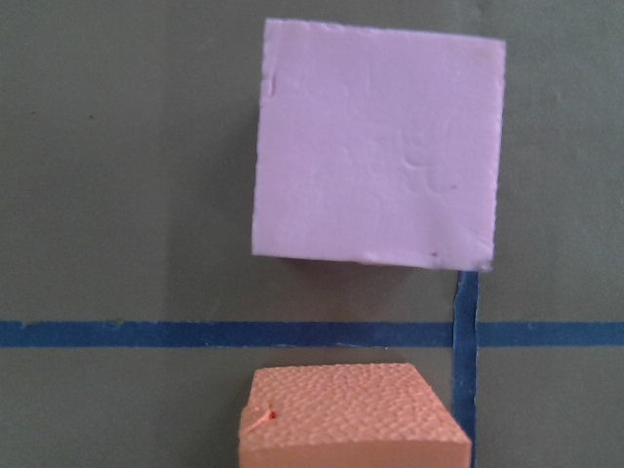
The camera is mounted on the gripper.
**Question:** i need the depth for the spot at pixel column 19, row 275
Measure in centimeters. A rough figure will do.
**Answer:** Approx. 17 centimeters

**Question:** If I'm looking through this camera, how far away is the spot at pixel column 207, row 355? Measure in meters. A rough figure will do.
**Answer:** Approx. 0.17 meters

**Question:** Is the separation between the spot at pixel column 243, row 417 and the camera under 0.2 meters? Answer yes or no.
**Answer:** Yes

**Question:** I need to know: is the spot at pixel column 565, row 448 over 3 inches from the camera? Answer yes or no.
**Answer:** Yes

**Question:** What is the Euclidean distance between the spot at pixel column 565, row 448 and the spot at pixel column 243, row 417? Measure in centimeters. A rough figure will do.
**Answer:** Approx. 13 centimeters

